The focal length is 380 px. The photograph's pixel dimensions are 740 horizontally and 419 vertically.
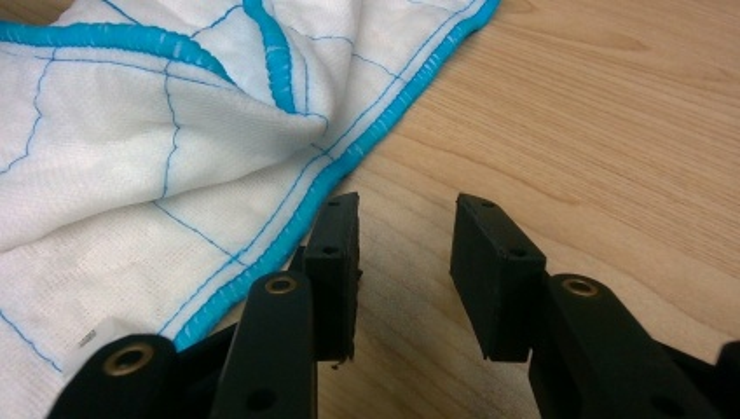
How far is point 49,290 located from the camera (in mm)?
109

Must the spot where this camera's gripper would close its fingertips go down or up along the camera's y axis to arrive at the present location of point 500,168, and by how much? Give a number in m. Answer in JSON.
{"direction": "up", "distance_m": 0.023}

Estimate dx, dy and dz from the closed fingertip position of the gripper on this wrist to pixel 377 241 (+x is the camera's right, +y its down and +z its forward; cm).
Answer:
(-0.6, 0.1, 0.5)

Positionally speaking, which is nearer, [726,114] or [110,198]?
[110,198]

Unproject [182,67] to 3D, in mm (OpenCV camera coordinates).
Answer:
(-53, -41, 107)

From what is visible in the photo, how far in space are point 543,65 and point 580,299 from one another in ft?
0.411

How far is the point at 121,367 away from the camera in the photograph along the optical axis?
54 mm

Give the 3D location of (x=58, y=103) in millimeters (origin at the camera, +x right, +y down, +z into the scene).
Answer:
(-94, -32, 114)

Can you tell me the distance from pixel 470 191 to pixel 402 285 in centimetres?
4.0

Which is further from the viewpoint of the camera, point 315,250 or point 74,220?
point 74,220

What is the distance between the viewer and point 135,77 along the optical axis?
106 mm

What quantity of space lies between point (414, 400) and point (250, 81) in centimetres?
10.8

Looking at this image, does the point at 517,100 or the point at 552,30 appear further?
the point at 552,30

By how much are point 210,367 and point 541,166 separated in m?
0.118

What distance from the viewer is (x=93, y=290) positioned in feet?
0.357

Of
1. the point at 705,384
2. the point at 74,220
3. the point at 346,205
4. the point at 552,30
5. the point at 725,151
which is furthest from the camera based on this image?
the point at 552,30

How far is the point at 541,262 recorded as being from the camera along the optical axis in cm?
6.8

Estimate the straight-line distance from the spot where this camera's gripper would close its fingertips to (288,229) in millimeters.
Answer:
34

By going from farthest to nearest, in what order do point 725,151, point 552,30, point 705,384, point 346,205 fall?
point 552,30 > point 725,151 > point 346,205 > point 705,384

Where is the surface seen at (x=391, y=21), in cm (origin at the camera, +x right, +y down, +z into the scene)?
(1.0, -8.2, 16.4)

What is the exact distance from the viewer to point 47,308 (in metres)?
0.106

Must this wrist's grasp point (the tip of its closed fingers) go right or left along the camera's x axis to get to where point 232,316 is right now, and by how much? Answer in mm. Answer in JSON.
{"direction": "left", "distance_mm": 47}

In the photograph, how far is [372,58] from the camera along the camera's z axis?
155 mm

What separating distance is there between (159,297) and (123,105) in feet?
0.187

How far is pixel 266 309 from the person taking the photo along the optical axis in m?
0.061

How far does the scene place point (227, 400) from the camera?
45mm

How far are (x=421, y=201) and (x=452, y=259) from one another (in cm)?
2.5
